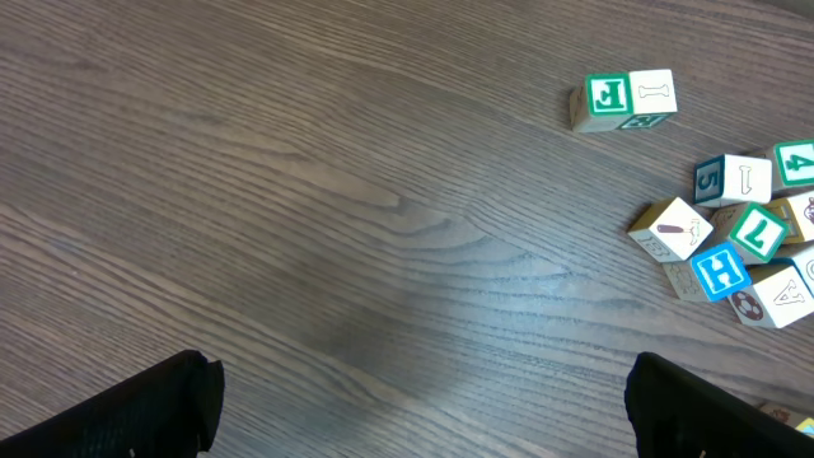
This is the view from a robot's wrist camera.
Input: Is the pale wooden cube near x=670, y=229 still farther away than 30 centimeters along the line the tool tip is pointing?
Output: no
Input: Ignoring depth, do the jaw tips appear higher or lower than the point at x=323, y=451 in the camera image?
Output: higher
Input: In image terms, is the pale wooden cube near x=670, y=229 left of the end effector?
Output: no
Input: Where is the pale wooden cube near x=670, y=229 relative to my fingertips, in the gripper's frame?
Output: 17.0 centimeters to the right / 4.4 centimeters down / 16.8 centimeters forward
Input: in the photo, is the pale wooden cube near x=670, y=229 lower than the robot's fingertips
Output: no
